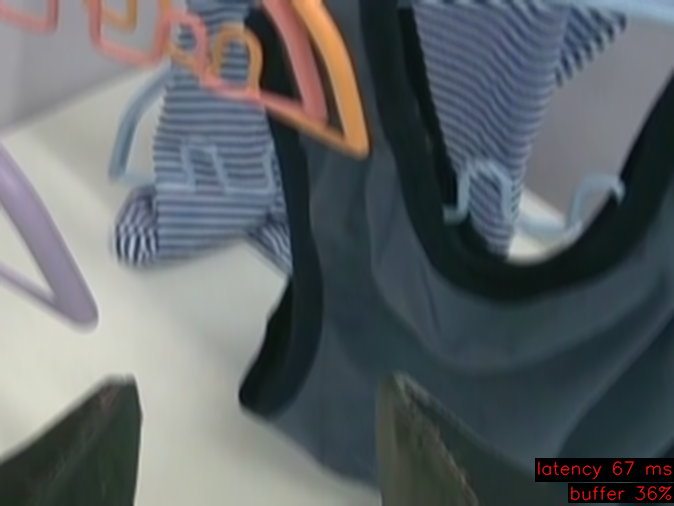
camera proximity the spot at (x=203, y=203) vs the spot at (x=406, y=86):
The spot at (x=406, y=86).
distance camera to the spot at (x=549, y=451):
41.4 centimeters.
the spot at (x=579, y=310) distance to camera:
36.7 centimeters.
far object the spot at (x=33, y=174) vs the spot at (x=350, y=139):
The spot at (x=33, y=174).
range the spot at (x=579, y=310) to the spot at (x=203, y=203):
42.8 centimeters.
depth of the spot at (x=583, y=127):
84.1 centimeters.
